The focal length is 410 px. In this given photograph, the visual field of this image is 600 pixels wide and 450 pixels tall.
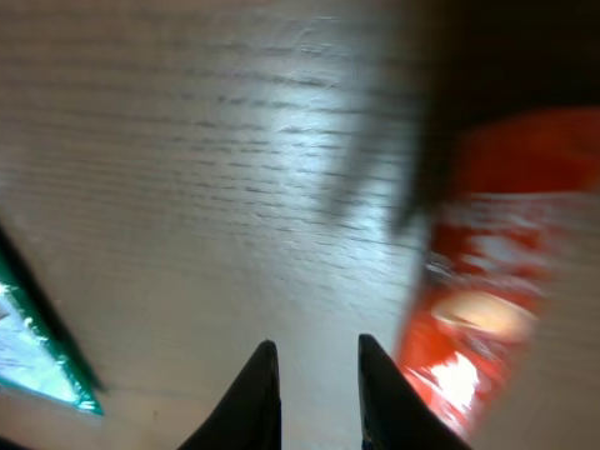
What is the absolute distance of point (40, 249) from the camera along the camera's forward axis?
0.505 ft

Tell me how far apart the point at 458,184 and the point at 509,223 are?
0.046 feet

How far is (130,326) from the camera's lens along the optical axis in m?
0.172

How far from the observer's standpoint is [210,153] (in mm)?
102

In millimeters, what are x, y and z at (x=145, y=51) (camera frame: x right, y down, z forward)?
(-34, -38, 89)

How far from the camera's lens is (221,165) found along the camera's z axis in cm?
10.4

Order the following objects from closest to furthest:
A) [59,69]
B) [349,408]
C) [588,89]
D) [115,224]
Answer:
[588,89], [59,69], [115,224], [349,408]

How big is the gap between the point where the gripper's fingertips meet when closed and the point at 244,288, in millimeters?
45

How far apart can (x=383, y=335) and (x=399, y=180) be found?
0.191 feet

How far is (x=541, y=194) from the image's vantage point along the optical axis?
0.267ft

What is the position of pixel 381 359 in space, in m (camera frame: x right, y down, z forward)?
(0.016, 0.026, 0.079)

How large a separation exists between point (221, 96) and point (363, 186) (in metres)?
0.038

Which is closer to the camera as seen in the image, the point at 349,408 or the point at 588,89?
the point at 588,89

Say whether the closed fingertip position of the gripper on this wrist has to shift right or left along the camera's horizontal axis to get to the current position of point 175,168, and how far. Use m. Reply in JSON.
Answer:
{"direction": "left", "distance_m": 0.035}

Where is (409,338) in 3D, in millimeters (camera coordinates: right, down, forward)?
(33, 34, 122)

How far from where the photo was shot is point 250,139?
0.096 metres

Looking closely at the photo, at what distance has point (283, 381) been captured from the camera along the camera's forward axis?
16.5cm

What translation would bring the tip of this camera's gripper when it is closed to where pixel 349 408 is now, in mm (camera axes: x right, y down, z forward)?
(18, 40, 69)

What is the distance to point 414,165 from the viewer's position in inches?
3.48

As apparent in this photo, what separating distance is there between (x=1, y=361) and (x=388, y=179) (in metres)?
0.222

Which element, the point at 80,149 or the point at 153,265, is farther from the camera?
the point at 153,265

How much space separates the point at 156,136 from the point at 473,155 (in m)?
0.076

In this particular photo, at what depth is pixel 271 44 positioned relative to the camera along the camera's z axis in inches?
3.17

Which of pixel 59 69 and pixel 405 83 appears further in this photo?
pixel 59 69

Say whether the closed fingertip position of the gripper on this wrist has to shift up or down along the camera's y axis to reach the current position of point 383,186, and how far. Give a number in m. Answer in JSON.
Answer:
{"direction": "up", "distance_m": 0.043}

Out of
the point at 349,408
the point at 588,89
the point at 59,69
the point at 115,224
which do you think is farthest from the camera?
the point at 349,408

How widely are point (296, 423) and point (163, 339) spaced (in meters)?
0.072
